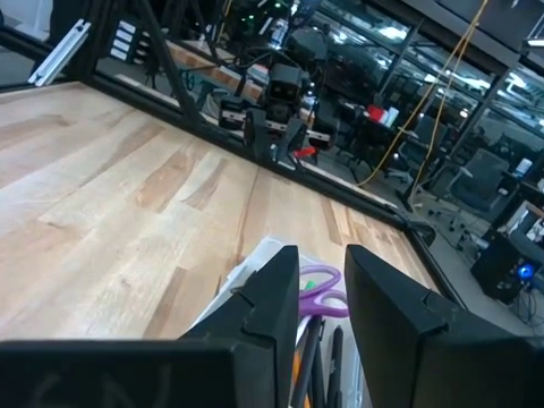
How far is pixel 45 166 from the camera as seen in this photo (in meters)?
0.424

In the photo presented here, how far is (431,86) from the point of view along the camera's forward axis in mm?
3884

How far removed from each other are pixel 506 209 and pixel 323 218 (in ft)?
11.461

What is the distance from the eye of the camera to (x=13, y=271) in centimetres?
28.3

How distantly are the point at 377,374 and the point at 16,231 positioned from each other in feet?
1.107

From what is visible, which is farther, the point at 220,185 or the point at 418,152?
the point at 418,152

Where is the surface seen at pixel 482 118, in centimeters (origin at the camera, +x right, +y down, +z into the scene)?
(233.6, -95.1, 391.9)

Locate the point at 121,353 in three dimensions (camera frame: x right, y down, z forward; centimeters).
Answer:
(-1.4, 1.4, 3.5)

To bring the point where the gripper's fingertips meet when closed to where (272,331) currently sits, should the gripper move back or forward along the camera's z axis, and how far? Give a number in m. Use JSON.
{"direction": "back", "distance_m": 0.047}

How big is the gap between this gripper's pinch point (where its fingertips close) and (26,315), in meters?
0.239

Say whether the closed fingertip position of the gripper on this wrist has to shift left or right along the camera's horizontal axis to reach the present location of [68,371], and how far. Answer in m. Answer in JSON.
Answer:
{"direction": "left", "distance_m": 0.037}

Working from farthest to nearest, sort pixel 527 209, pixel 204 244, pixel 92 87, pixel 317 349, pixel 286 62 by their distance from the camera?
1. pixel 527 209
2. pixel 92 87
3. pixel 286 62
4. pixel 204 244
5. pixel 317 349

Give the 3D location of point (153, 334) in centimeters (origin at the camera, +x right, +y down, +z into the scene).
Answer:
(-8.9, 9.9, 28.4)

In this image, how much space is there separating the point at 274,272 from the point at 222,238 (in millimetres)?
378

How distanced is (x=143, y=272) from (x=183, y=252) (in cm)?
6.2

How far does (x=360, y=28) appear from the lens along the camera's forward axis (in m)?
3.853

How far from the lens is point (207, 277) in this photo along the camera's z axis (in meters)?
0.378

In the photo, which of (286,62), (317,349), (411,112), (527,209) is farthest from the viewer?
(411,112)

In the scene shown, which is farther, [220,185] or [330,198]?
[330,198]

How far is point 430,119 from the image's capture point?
3.937m

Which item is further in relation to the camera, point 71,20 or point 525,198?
point 525,198

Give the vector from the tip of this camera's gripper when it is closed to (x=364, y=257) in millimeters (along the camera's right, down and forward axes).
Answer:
(6, -4, -16)

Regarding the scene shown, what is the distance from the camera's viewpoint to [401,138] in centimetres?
392.9

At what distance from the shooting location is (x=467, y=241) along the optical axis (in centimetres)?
348.4

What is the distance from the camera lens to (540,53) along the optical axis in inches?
154.79

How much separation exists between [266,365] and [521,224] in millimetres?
3941

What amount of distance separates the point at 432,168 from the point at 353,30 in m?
1.742
